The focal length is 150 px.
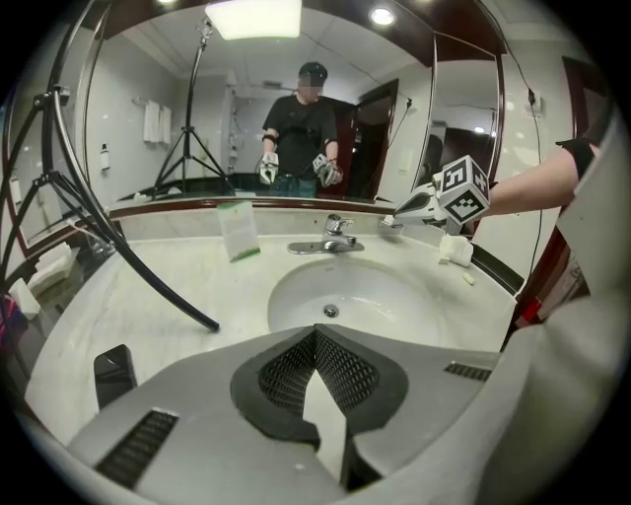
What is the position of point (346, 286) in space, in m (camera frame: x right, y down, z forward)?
(0.122, 0.130, 0.503)

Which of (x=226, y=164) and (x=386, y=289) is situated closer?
(x=386, y=289)

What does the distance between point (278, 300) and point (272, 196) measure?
0.31 m

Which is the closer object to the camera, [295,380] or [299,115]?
[295,380]

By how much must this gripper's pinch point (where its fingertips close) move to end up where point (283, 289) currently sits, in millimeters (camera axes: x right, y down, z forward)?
(-77, 45, 245)

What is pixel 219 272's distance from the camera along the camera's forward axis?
1.047ft

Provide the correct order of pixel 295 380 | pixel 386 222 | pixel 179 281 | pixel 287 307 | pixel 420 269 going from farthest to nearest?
pixel 386 222 > pixel 420 269 > pixel 287 307 > pixel 179 281 > pixel 295 380

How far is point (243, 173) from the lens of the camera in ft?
6.54

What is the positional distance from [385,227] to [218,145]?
71.84 inches

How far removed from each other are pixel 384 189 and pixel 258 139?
6.114 ft

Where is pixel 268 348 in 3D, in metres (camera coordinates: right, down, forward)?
(-0.025, 0.058, 0.075)

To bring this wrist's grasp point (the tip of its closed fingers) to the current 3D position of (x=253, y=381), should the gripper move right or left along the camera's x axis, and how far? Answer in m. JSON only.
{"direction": "left", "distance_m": 0.032}

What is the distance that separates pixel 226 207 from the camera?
0.32m

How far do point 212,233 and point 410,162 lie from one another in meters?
1.22

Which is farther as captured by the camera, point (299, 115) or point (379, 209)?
point (299, 115)

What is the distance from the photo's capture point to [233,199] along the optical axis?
413 mm

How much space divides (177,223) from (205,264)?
21.1 cm

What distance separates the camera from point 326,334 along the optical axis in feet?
0.30

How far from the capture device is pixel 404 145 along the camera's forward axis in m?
0.84

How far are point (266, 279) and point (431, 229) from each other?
0.76m

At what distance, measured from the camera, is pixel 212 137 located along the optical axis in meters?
1.20

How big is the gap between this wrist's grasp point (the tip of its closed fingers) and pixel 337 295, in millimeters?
424

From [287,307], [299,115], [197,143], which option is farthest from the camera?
[197,143]

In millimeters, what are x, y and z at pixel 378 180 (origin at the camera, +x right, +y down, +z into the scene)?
(584, -602, 1175)

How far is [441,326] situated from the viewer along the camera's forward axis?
0.26 m

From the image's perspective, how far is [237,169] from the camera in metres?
1.91

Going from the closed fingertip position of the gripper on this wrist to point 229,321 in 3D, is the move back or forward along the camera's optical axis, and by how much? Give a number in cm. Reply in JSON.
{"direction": "forward", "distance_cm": 11.3}
